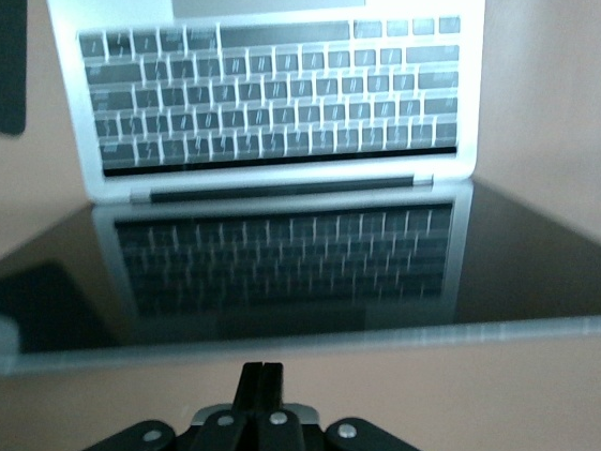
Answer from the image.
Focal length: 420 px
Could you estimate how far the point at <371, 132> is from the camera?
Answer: I'd estimate 316 millimetres.
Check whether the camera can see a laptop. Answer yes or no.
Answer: yes
